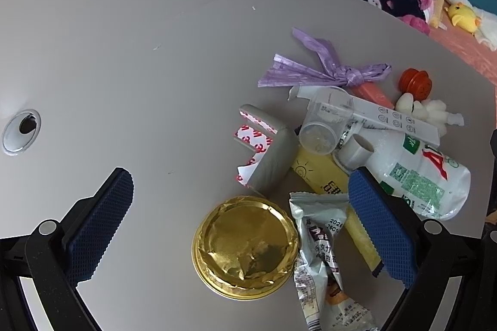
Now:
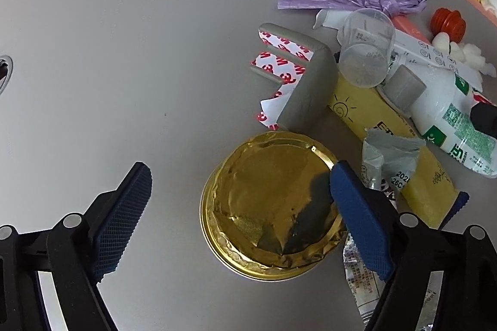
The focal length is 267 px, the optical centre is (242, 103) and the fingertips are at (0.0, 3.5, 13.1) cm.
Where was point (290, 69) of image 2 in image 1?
[262, 141]
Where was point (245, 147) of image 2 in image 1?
[222, 206]
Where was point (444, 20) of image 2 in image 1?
[410, 81]
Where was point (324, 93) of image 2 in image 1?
[284, 163]
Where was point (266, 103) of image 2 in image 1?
[241, 169]
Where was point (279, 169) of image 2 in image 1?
[245, 221]
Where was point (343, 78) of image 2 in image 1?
[303, 148]
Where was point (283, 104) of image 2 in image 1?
[252, 171]
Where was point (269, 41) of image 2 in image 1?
[248, 118]
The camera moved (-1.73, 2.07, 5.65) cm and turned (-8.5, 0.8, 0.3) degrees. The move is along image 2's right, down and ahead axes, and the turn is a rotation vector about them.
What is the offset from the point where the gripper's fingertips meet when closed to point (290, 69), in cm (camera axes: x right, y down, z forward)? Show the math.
Match in image 1: (262, 141)
Lens distortion: small
With the camera's turn undone = (262, 141) rotated by (8.5, -0.8, -0.3) degrees = (258, 101)
Disparity in x = 258 - 290 = -32 px
Pixels from centre = 258 - 242 = 16 px
Depth = (focal length * move right - pixels from centre * move ahead) / disparity = (267 * (-1.73) - 16 * 5.65) / (-32) = (-461.91 - 90.4) / (-32) = -552.31 / (-32) = 17.3 cm
Right of the camera = (x - centre x) * depth / focal length = (290 - 242) * 17.3 / 267 = 3.1 cm
Down from the camera = (y - centre y) * depth / focal length = (69 - 103) * 17.3 / 267 = -2.2 cm
From the fingertips = (right, down, depth) - fingertips = (3.1, -2.2, 17.3) - (0.0, 3.5, 13.1) = (3.1, -5.7, 4.2) cm
Between the fingers? no
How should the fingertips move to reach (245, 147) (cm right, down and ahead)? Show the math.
Match in image 1: (222, 206)
Lens distortion: too large to triangulate
Depth by eye: about 12.2 cm
Right of the camera = (x - centre x) * depth / focal length = (245 - 242) * 12.2 / 267 = 0.1 cm
Down from the camera = (y - centre y) * depth / focal length = (147 - 103) * 12.2 / 267 = 2.0 cm
From the fingertips = (right, down, depth) - fingertips = (0.1, 2.0, 12.2) - (0.0, 3.5, 13.1) = (0.1, -1.5, -0.9) cm
Between the fingers? maybe
